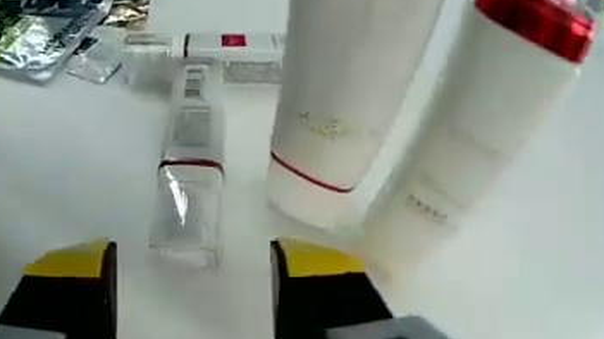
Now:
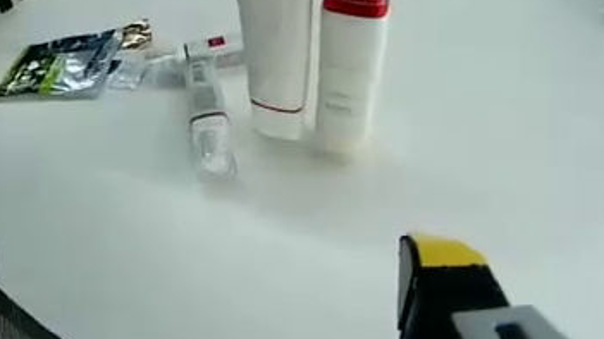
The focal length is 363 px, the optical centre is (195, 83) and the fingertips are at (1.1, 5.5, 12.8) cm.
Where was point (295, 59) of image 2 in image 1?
[372, 99]
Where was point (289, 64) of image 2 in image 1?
[358, 107]
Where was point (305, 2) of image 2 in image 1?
out of view
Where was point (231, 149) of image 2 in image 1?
[218, 227]
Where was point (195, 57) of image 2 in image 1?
[196, 58]
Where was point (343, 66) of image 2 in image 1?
[470, 138]
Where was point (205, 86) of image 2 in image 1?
[200, 109]
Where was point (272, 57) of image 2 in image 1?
[335, 84]
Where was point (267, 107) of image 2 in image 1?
[294, 171]
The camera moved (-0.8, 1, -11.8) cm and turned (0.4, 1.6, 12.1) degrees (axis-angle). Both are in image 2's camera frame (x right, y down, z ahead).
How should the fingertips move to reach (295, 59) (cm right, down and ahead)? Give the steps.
In image 1: (372, 99)
Lens distortion: too large to triangulate
Depth ≈ 22.4 cm
Right of the camera = (x - centre x) * depth / focal length = (295 - 195) * 22.4 / 363 = 6.2 cm
Down from the camera = (y - centre y) * depth / focal length = (59 - 83) * 22.4 / 363 = -1.5 cm
Offset = (right, down, depth) - fingertips = (6.2, -1.5, 22.4) - (1.1, 5.5, 12.8) = (5.1, -7.0, 9.6) cm
Is that point where the fingertips would close? no
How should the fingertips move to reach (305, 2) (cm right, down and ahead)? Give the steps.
In image 1: out of view, so can't triangulate
Depth ≈ 20.0 cm
Right of the camera ≈ 6.4 cm
Down from the camera ≈ -4.7 cm
Offset = (right, down, depth) - fingertips = (6.4, -4.7, 20.0) - (1.1, 5.5, 12.8) = (5.3, -10.2, 7.2) cm
Is that point where the fingertips would close? no
